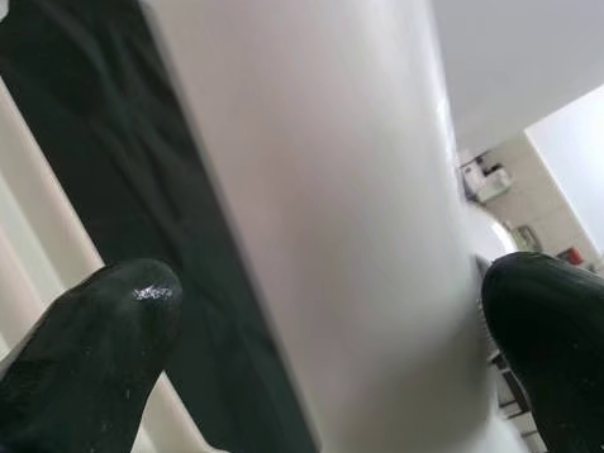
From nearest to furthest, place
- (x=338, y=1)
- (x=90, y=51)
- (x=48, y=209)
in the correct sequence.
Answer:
(x=338, y=1) < (x=48, y=209) < (x=90, y=51)

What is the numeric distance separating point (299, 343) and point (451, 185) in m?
0.038

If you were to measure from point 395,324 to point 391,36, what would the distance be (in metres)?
0.046

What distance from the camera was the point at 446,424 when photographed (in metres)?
0.092

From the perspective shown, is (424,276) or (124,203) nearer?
(424,276)

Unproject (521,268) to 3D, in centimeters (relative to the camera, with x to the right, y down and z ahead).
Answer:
(3.5, 0.7, 8.5)

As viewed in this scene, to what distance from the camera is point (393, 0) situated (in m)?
0.079

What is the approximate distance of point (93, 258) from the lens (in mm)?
326

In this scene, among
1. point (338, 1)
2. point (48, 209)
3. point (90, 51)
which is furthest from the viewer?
point (90, 51)

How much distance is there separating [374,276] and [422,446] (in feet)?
0.111

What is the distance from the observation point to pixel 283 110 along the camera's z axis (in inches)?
3.03

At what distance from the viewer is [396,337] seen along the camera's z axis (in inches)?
3.42

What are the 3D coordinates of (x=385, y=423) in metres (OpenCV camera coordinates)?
(0.015, 0.035, 0.092)

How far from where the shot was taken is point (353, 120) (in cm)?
7.8

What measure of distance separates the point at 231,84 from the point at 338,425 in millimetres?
63

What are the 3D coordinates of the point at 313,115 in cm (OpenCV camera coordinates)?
(0.2, -1.6, 7.7)

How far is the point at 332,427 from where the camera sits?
0.096m

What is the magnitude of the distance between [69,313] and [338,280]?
41mm

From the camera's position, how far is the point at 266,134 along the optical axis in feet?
0.258

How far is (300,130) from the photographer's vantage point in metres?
0.077

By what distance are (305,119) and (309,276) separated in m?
0.026

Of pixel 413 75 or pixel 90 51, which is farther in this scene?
pixel 90 51
